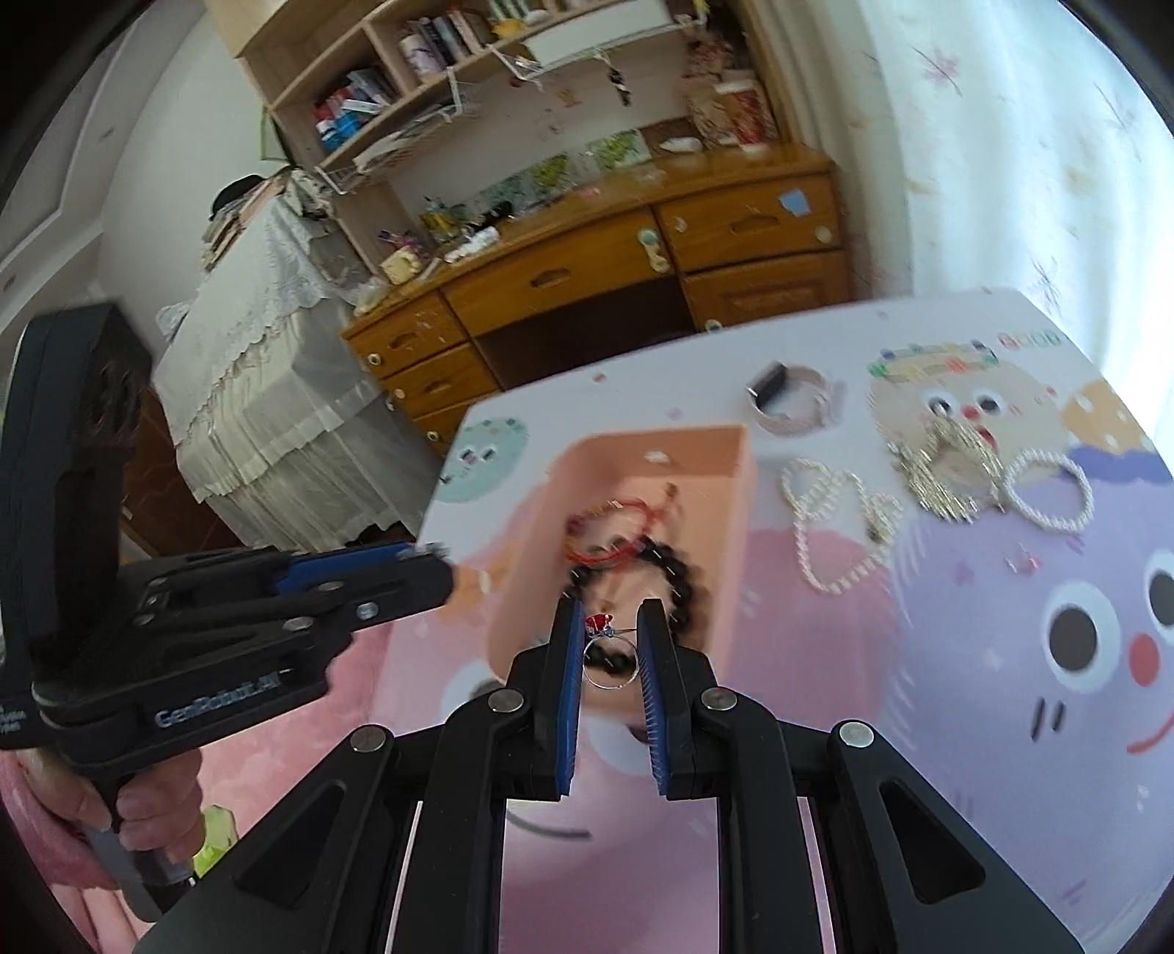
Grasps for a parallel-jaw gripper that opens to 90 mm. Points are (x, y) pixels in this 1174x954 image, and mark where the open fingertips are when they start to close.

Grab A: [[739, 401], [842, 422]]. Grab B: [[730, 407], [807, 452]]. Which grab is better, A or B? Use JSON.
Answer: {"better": "A", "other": "slips"}

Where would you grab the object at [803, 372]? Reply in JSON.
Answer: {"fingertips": [[737, 409], [845, 398]]}

